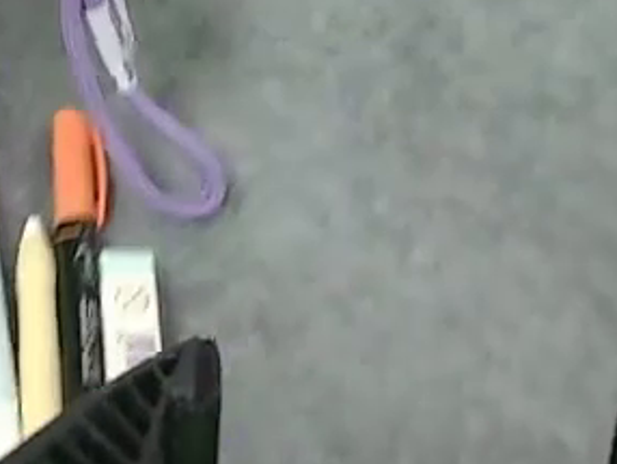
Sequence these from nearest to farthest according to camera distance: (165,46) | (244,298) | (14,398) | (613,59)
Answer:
(14,398) < (244,298) < (165,46) < (613,59)

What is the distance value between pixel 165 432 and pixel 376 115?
25.5 cm

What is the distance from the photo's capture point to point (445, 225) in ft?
1.125

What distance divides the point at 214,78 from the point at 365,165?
6.2cm

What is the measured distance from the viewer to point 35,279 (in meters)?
0.285

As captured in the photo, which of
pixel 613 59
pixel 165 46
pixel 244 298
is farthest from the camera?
pixel 613 59

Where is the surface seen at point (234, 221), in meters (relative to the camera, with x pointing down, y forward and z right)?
(-0.004, 0.320, -0.025)

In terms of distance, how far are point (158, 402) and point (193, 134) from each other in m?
0.222

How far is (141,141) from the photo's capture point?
324 millimetres

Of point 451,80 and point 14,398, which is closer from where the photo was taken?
point 14,398

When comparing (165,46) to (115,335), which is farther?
(165,46)

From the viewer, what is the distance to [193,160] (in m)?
0.326

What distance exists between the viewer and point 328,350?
30.7 centimetres

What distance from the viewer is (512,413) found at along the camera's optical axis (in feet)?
1.035

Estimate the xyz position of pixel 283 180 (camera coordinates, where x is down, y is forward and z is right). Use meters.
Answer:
(-0.018, 0.333, -0.009)

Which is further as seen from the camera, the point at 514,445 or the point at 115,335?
the point at 514,445

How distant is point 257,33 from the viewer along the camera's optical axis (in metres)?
0.360

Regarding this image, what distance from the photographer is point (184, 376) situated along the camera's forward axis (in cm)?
11.8

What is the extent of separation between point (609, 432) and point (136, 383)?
24.1 cm

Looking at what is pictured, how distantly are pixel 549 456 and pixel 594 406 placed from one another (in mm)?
26

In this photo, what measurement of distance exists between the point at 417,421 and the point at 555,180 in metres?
0.116

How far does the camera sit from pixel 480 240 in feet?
1.127

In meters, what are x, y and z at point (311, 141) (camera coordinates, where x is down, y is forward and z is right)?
(-0.032, 0.344, 0.001)
